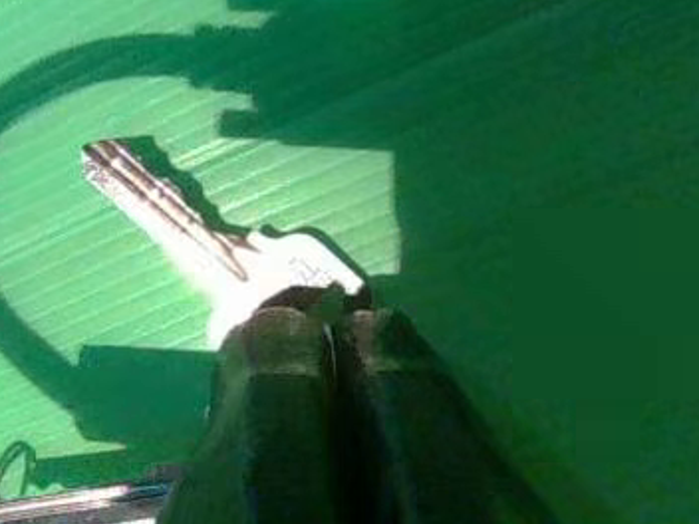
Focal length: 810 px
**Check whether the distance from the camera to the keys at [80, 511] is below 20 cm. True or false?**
true

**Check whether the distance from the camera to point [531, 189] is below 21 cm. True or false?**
true

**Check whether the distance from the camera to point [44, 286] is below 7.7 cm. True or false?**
false

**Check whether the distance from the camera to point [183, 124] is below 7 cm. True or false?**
false

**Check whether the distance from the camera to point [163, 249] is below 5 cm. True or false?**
false

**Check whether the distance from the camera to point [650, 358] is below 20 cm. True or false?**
true

